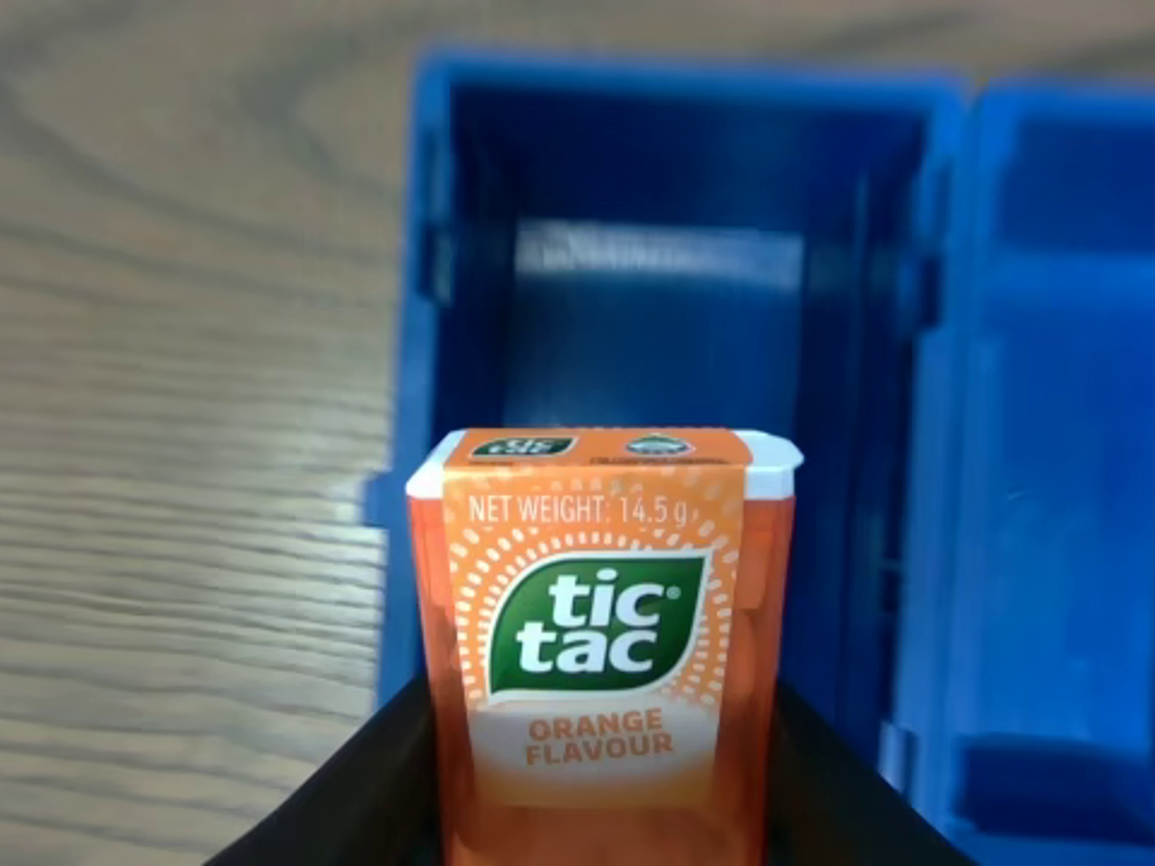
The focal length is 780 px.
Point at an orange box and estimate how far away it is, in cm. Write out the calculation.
Location: (600, 537)
Edge pixels: (427, 647), (778, 647)
Size in pixels = 778 − 427 = 351 px
Actual size ≈ 3.3 cm
Depth = focal length × actual size / size in pixels = 780 × 3.3 / 351 = 7.3 cm
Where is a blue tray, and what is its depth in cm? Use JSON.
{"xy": [1023, 299], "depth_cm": 20.9}
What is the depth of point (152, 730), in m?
0.220
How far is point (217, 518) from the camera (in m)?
0.220
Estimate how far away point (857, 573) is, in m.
0.159
